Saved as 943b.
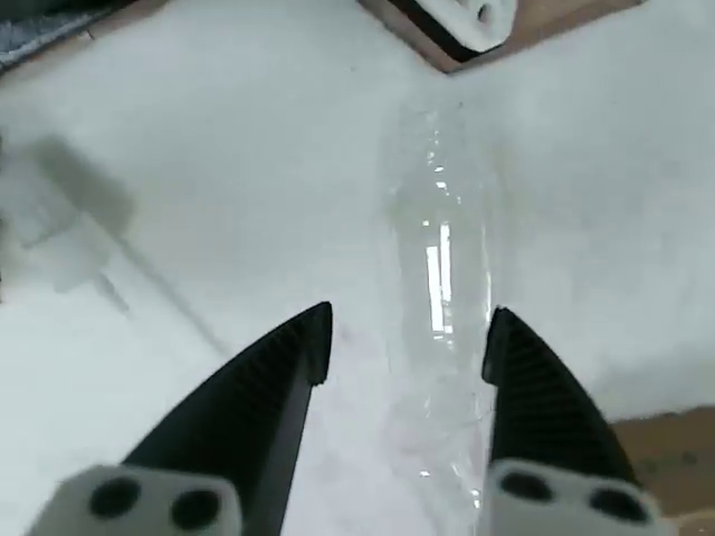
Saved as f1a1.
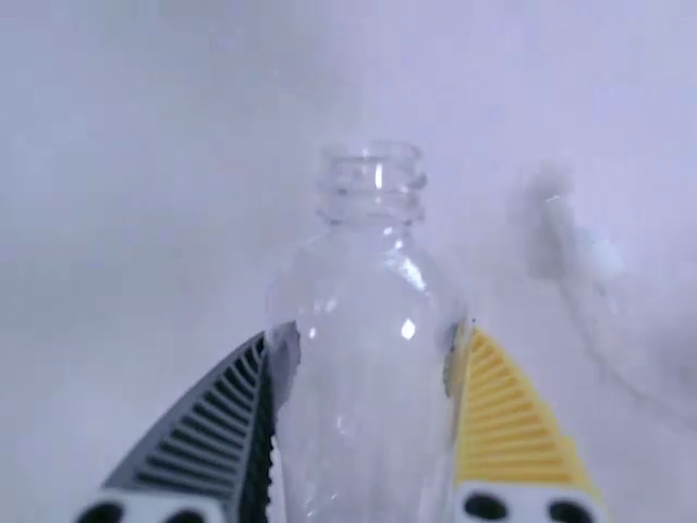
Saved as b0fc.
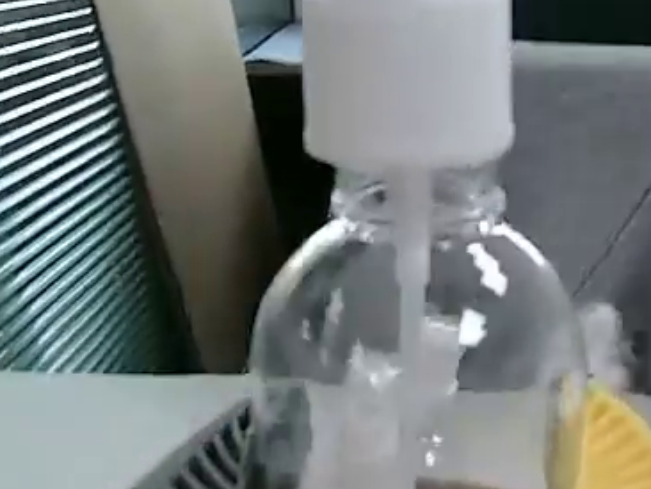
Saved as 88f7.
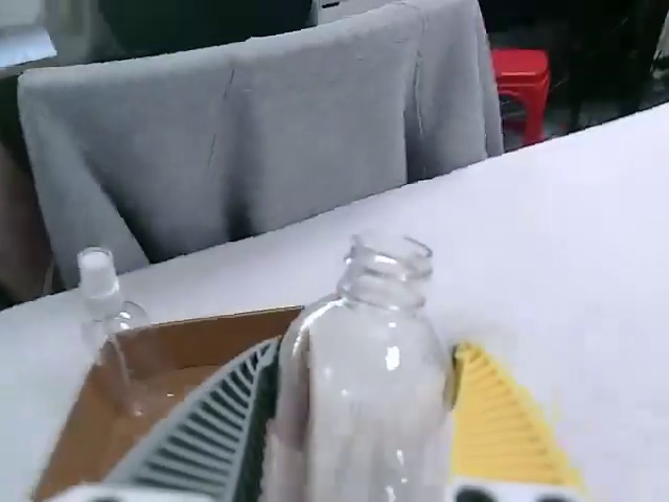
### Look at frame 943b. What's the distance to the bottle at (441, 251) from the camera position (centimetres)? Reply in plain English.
The camera is separated from the bottle at (441, 251) by 19.9 centimetres.

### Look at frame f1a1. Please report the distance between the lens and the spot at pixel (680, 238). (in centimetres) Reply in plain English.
Relative to the camera, the spot at pixel (680, 238) sits at a depth of 21.7 centimetres.

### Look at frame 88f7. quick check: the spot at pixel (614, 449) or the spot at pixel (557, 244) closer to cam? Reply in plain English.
Checking the spot at pixel (614, 449) against the spot at pixel (557, 244), the one with less depth is the spot at pixel (614, 449).

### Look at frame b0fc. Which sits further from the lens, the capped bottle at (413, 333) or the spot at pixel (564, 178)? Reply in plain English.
Of the pair the spot at pixel (564, 178) and the capped bottle at (413, 333), the one farther out is the spot at pixel (564, 178).

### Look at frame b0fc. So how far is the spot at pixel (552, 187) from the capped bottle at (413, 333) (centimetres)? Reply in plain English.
The direct distance between the spot at pixel (552, 187) and the capped bottle at (413, 333) works out to 34.5 centimetres.

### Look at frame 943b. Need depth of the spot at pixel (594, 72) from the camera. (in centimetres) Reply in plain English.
In camera coordinates, the spot at pixel (594, 72) has a depth of 17.9 centimetres.

